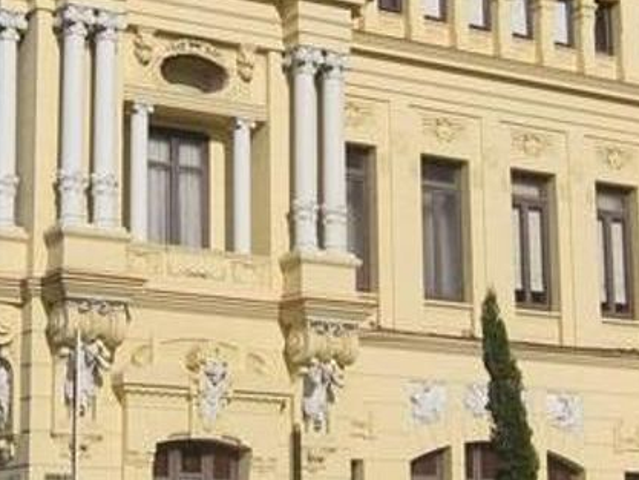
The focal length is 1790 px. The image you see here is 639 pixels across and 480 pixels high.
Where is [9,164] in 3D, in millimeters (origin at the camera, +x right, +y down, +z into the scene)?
(-5673, -1376, 32720)

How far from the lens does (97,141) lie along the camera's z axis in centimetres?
3255

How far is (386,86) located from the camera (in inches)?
1516

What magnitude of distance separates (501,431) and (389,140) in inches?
574

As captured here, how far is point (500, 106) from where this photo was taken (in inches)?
1580

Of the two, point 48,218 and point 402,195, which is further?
point 402,195

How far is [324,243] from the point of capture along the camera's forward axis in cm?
3492

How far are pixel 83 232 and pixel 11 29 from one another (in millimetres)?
4395

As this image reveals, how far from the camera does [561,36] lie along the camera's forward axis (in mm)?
41876

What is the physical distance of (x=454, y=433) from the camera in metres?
37.2

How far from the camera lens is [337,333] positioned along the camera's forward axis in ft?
112

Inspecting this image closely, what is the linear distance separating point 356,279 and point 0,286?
8.29 meters

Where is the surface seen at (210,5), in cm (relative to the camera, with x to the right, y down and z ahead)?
(-213, -457, 3519)

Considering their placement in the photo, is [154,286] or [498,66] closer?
[154,286]

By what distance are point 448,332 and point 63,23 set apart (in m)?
10.8

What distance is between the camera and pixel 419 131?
38797 millimetres

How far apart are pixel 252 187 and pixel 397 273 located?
419 centimetres

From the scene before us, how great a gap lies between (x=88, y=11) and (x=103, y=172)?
10.1ft

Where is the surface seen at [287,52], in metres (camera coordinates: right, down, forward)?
(-0.65, -3.70, 35.79)

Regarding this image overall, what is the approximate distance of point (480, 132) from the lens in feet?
130

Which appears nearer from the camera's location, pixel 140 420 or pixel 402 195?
pixel 140 420
